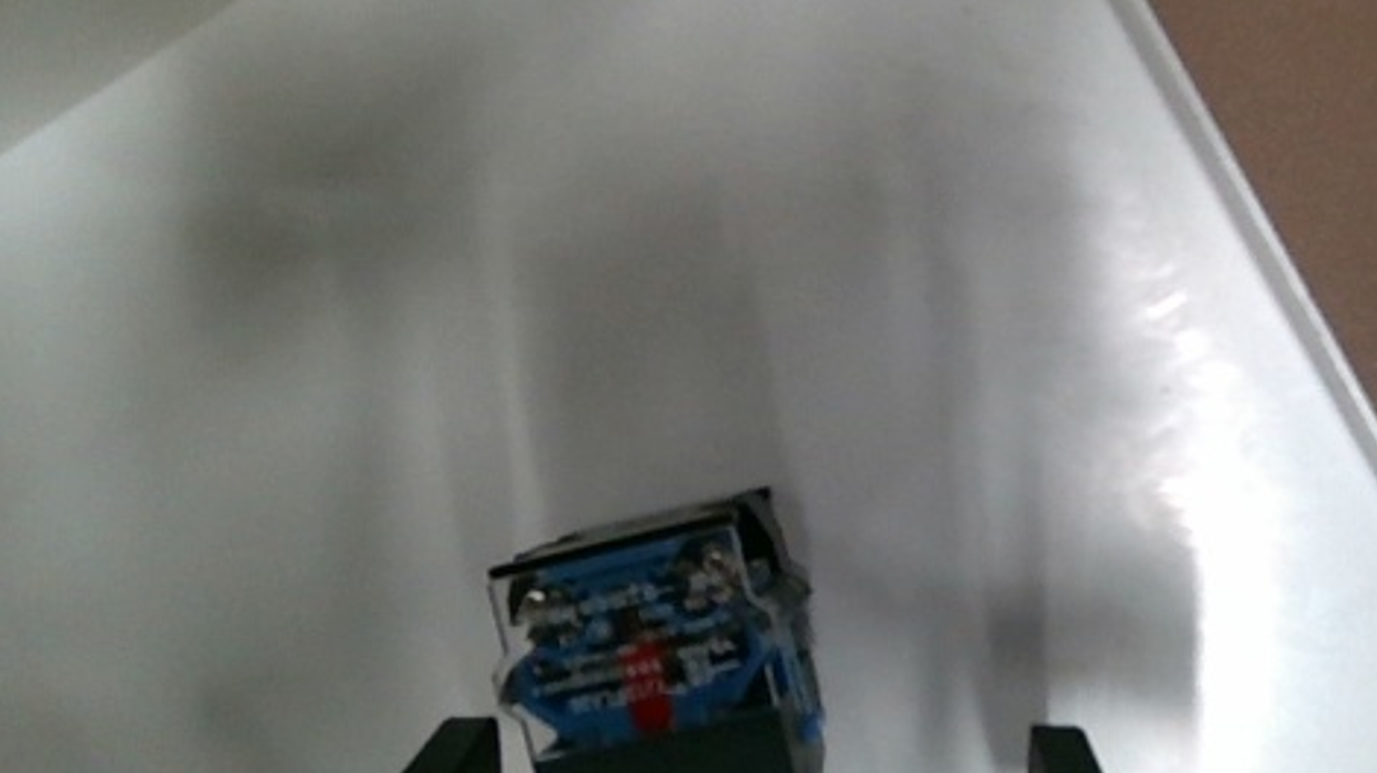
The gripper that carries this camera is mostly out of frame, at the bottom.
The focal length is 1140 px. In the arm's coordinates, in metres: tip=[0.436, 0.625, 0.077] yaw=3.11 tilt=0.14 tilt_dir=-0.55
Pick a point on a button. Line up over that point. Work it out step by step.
Button: at (657, 663)
Going straight down, the gripper lands at: (773, 771)
Error right in the image: about -0.011 m
Error up in the image: about 0.023 m
Image right, in the arm's axes = (cos(yaw), sin(yaw)) = (cos(3.11), sin(3.11)) = (-1.000, 0.032)
Image up, in the arm's axes = (-sin(yaw), cos(yaw)) = (-0.032, -1.000)
Move = error right * image right + error up * image up = -0.011 * (-1.000, 0.032) + 0.023 * (-0.032, -1.000) = (0.010, -0.023) m
Goal = tip + move = (0.436, 0.625) + (0.010, -0.023) = (0.446, 0.602) m
Length of the move = sqrt(0.010^2 + (-0.023)^2) = 0.025 m
Already lined up (within 0.02 m)? 0.025 >= 0.02, so no
